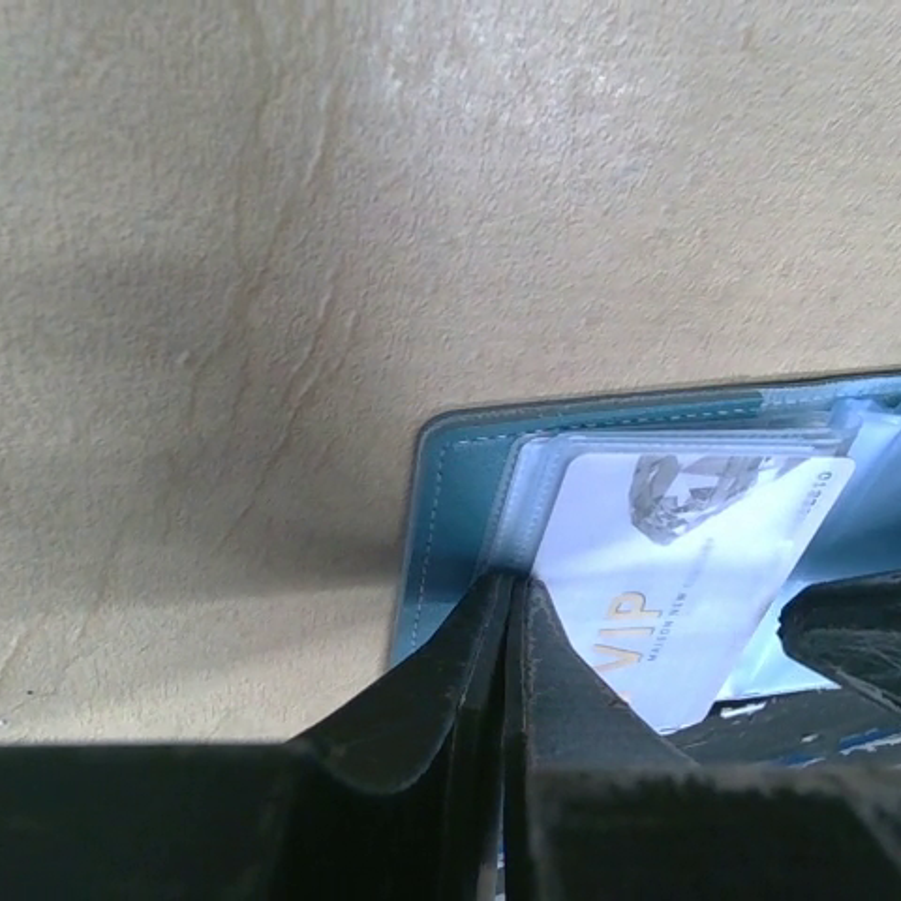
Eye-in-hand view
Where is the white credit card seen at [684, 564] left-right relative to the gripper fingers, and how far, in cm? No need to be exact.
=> right: 3
